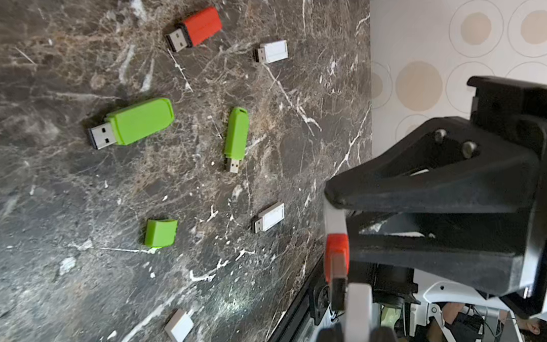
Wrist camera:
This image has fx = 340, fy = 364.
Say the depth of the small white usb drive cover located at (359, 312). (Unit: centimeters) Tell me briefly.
It's roughly 9 centimeters from the lens.
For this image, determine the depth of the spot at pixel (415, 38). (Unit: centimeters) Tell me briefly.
The camera is 66 centimeters from the spot at pixel (415, 38).
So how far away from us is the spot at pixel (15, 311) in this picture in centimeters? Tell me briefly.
Depth: 20 centimeters.
